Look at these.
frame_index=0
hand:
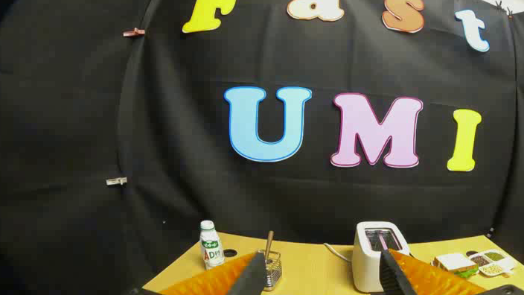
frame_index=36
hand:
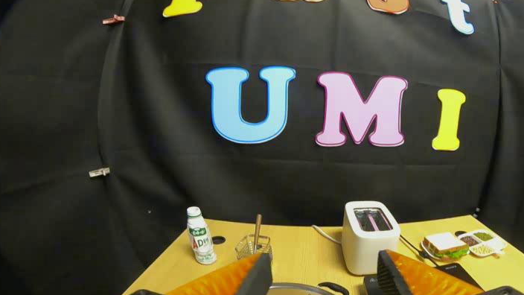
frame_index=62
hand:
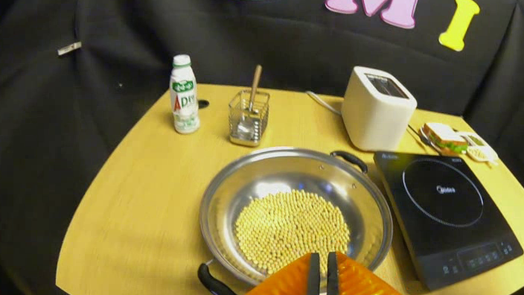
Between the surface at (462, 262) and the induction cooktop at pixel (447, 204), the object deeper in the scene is the induction cooktop at pixel (447, 204).
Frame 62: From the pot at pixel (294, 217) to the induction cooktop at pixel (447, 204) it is 0.27 metres.
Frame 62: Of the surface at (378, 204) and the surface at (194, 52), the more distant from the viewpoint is the surface at (194, 52).
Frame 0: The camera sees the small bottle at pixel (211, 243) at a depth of 0.62 metres.
